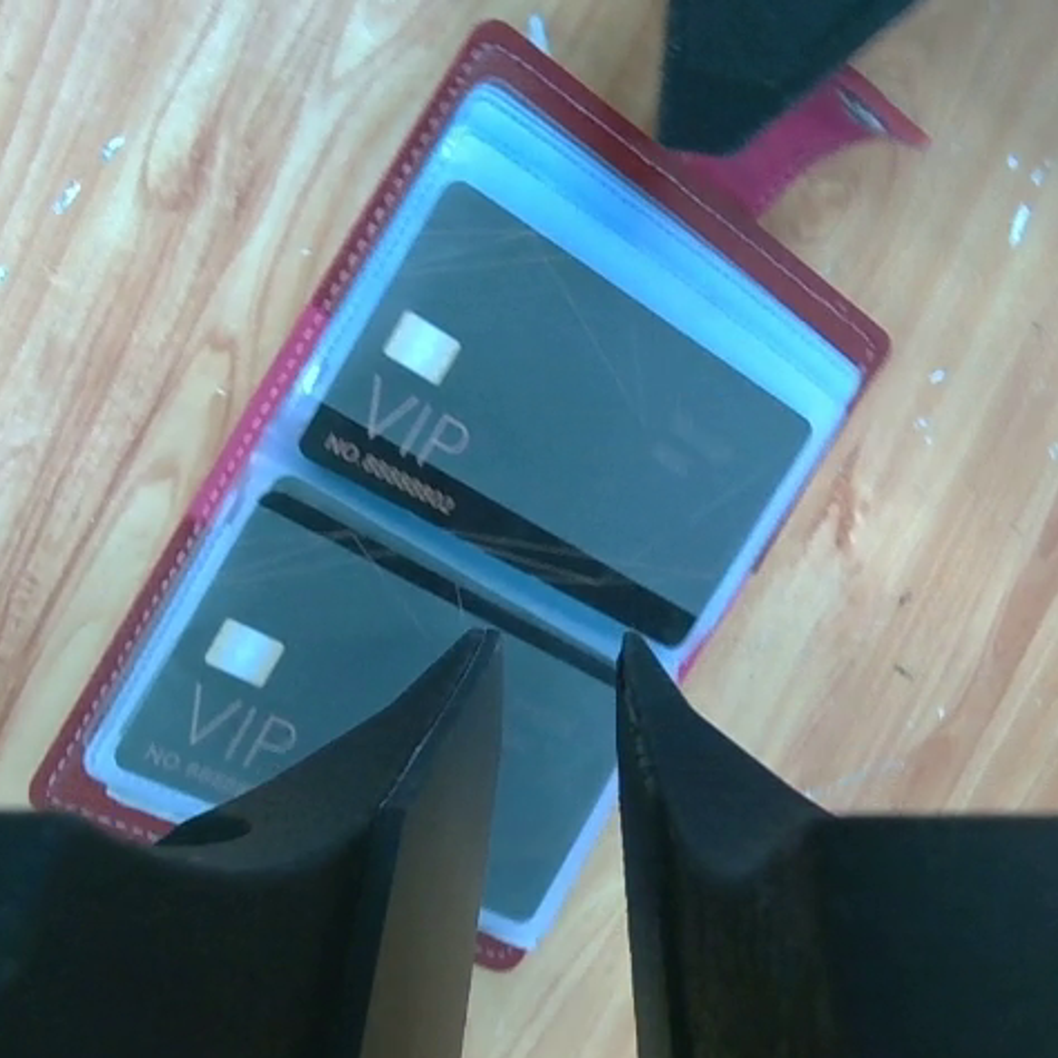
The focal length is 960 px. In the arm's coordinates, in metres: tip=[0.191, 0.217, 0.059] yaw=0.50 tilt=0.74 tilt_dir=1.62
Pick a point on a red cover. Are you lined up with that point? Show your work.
Red cover: pixel (503, 61)
Spot straight below the gripper: (494, 600)
Offset right in the picture ~ 0.005 m
Offset up in the picture ~ 0.095 m
Picture right, in the arm's axes = (cos(yaw), sin(yaw)) = (cos(0.50), sin(0.50)) = (0.878, 0.479)
Picture up, in the arm's axes = (-sin(yaw), cos(yaw)) = (-0.479, 0.878)
Move = offset right * picture right + offset up * picture up = 0.005 * (0.878, 0.479) + 0.095 * (-0.479, 0.878) = (-0.041, 0.086) m
New position = tip + move = (0.191, 0.217) + (-0.041, 0.086) = (0.150, 0.303) m
Distance to move = sqrt((-0.041)**2 + 0.086**2) = 0.095 m
Lined up (within 0.02 m)? 0.095 >= 0.02, so no
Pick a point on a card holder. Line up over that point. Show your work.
Card holder: pixel (547, 411)
Spot straight below the gripper: (494, 600)
Offset right in the picture ~ 0.010 m
Offset up in the picture ~ 0.035 m
Picture right, in the arm's axes = (cos(yaw), sin(yaw)) = (cos(0.50), sin(0.50)) = (0.878, 0.479)
Picture up, in the arm's axes = (-sin(yaw), cos(yaw)) = (-0.479, 0.878)
Move = offset right * picture right + offset up * picture up = 0.010 * (0.878, 0.479) + 0.035 * (-0.479, 0.878) = (-0.008, 0.036) m
New position = tip + move = (0.191, 0.217) + (-0.008, 0.036) = (0.183, 0.253) m
Distance to move = sqrt((-0.008)**2 + 0.036**2) = 0.037 m
Lined up to begin with (within 0.02 m)? 0.037 >= 0.02, so no
